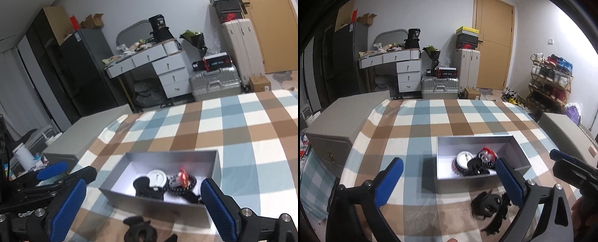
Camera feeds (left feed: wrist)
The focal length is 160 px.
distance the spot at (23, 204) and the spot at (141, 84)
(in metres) 2.079 m
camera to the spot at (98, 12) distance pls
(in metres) 1.914 m
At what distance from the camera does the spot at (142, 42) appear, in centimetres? 171.0 cm
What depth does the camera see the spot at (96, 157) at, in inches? 19.2 in
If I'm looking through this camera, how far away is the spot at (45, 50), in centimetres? 209.1 cm
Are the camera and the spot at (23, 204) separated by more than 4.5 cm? yes
